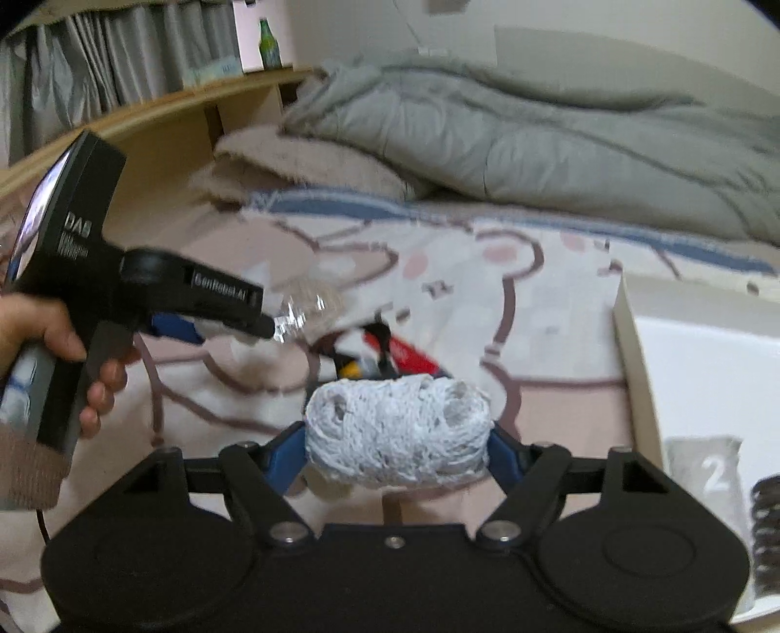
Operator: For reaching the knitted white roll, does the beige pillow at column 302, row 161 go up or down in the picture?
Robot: down
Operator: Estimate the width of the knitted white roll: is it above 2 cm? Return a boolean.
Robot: True
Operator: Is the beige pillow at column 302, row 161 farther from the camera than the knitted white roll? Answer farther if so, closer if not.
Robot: farther
